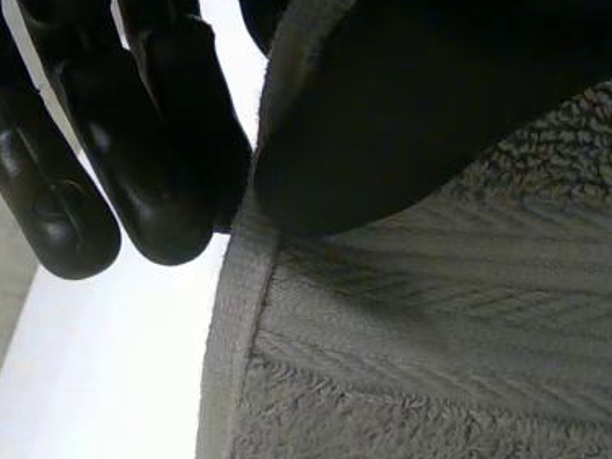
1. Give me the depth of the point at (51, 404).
Its depth is about 40.6 cm.
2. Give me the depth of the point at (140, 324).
Its depth is about 33.6 cm.
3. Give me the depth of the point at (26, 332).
Its depth is about 50.7 cm.
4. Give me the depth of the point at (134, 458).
Its depth is about 29.5 cm.
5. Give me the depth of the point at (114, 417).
Its depth is about 32.5 cm.
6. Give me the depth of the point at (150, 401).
Its depth is about 30.0 cm.
